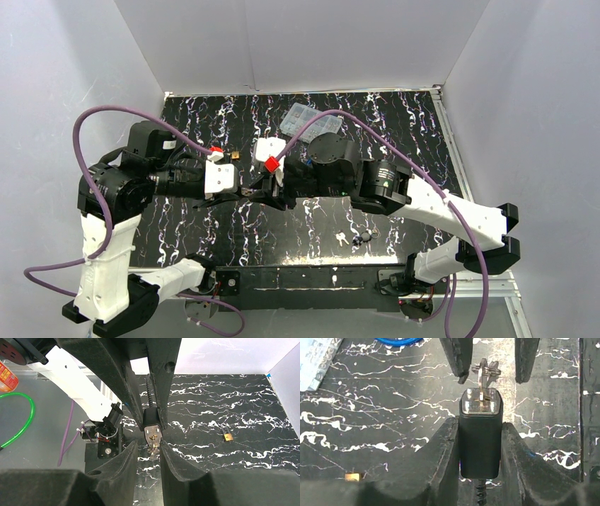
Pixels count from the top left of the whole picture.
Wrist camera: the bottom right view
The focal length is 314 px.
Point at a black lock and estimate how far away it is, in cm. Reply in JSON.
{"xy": [480, 441], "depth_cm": 12.8}
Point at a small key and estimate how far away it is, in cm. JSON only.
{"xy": [484, 375], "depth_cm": 13.0}
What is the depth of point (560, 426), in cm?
49.4
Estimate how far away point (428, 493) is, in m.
0.070
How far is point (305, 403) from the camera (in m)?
0.618
